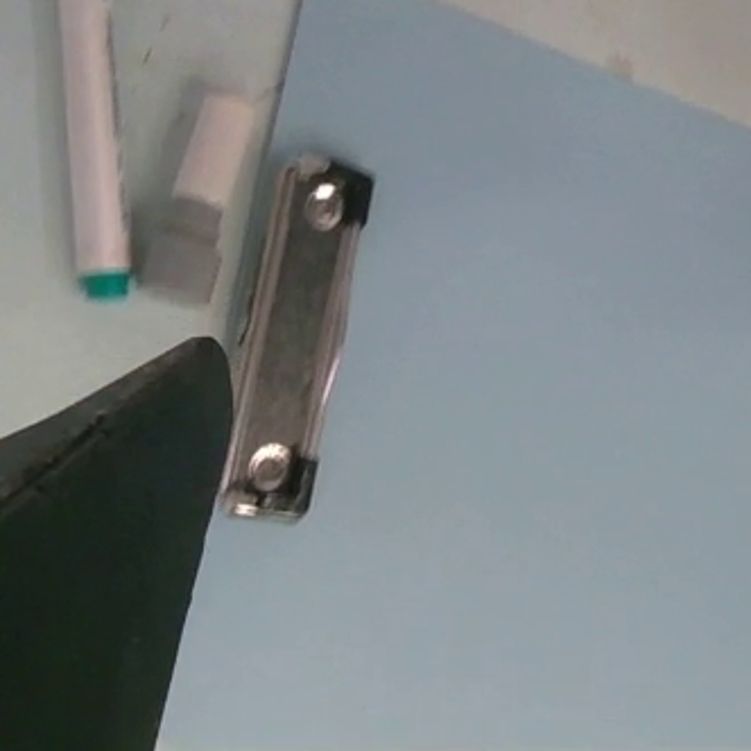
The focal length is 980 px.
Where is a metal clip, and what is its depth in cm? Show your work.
Location: (297, 322)
Endpoints: (258, 517), (329, 160)
Size in pixels = sqrt((329 - 258)^2 + (517 - 160)^2) = 364 px
Actual size ≈ 9.9 cm
Depth = focal length * actual size / size in pixels = 980 * 9.9 / 364 = 26.7 cm
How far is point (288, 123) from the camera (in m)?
0.277
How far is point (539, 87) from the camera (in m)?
0.321
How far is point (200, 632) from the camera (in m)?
0.252
